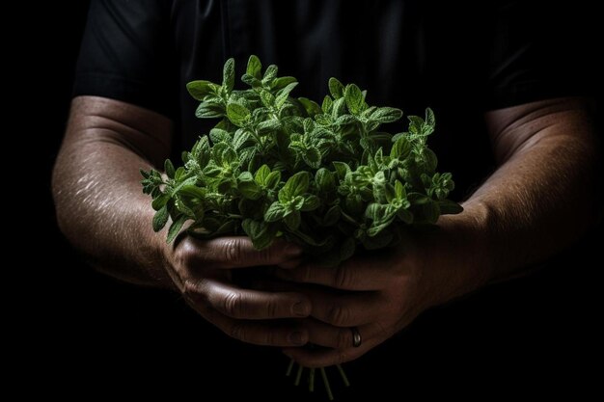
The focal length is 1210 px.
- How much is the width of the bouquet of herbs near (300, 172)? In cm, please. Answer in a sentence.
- The bouquet of herbs near (300, 172) is approximately 28.0cm in width.
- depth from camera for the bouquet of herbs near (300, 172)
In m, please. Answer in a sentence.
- From where the picture was taken, the bouquet of herbs near (300, 172) is about 1.058m away.
